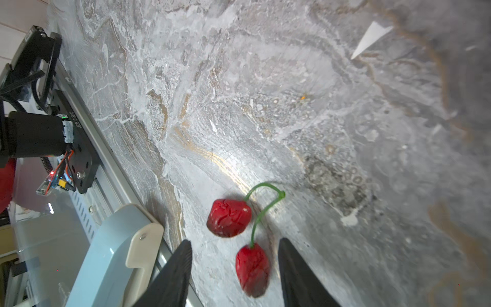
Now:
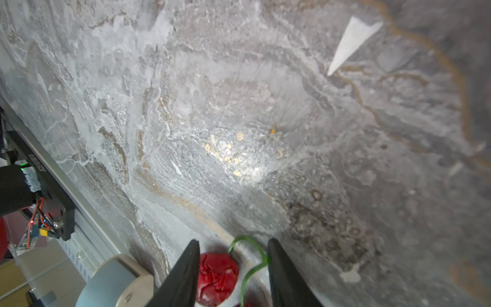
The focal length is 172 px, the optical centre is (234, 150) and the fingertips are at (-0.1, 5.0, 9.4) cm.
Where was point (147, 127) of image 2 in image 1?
[195, 91]
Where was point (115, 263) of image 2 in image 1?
[133, 207]
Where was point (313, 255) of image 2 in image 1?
[320, 202]
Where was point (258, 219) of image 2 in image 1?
[278, 170]
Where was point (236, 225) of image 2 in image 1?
[257, 176]
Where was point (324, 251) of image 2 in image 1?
[330, 197]
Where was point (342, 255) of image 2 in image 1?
[344, 200]
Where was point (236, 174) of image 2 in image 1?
[266, 131]
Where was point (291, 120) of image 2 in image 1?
[319, 90]
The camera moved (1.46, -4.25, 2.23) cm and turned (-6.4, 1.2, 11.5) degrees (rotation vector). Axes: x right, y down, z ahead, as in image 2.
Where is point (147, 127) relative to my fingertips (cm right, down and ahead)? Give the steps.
Same point in image 1: (195, 91)
Lens distortion: small
Without the rotation = (195, 91) rotated by (6.4, -1.2, -11.5) degrees = (176, 78)
Shift in y = 78 - 127 = -49 px
Pixels from centre = 78 - 150 = -72 px
Depth = (focal length * move down - pixels from centre * move ahead) / shift = (172 * (-4.25) - (-72) * 2.23) / (-49) = (-731 - (-160.56)) / (-49) = -570.44 / (-49) = 11.6 cm
Right of the camera ≈ -5.8 cm
Down from the camera ≈ -1.4 cm
From the fingertips = (right, down, depth) - fingertips = (-5.8, -1.4, 11.6) - (-0.1, 5.0, 9.4) = (-5.7, -6.4, 2.2) cm
Between the fingers? no
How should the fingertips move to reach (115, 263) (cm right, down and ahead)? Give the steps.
Same point in image 1: (133, 207)
Lens distortion: small
Without the rotation = (133, 207) rotated by (6.4, -1.2, -11.5) degrees = (143, 206)
Shift in y = 206 - 263 = -57 px
Pixels from centre = 206 - 150 = 56 px
Depth = (focal length * move down - pixels from centre * move ahead) / shift = (172 * (-4.25) - 56 * 2.23) / (-57) = (-731 - 124.88) / (-57) = -855.88 / (-57) = 15.0 cm
Right of the camera ≈ -10.3 cm
Down from the camera ≈ 9.3 cm
From the fingertips = (right, down, depth) - fingertips = (-10.3, 9.3, 15.0) - (-0.1, 5.0, 9.4) = (-10.2, 4.3, 5.6) cm
Between the fingers? no
